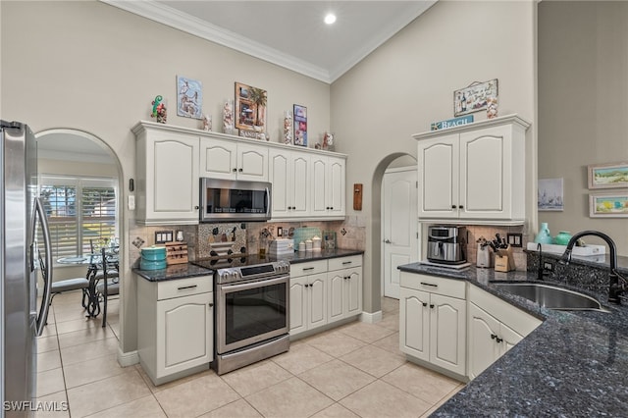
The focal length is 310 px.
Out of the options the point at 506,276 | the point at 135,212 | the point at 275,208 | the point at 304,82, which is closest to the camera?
the point at 506,276

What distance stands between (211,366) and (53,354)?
5.93ft

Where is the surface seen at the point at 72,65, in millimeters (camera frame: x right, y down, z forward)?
(-2145, -1275, 2785)

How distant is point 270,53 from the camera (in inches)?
160

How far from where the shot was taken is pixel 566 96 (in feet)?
11.2

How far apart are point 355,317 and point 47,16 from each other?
4.51 metres

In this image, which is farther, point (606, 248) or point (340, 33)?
point (340, 33)

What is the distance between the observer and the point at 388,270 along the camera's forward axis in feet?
17.7

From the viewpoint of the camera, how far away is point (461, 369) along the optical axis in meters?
2.63

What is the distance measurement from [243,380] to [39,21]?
139 inches

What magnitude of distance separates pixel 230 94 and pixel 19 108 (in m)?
1.93

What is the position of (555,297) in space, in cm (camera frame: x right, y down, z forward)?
(178, 65, 231)

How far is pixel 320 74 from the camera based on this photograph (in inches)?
183

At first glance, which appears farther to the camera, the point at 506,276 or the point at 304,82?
the point at 304,82

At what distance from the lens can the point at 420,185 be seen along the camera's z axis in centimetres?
326

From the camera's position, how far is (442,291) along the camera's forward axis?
9.09ft

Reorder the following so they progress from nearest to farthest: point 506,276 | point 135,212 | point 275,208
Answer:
point 506,276 → point 135,212 → point 275,208

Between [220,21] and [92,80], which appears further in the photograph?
[220,21]

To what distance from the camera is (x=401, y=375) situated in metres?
2.86

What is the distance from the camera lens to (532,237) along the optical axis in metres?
2.83

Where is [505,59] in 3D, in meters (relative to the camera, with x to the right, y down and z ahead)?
(1.80, -1.40, 2.95)

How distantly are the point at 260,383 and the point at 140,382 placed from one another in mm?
1050

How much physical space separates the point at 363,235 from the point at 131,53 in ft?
10.9
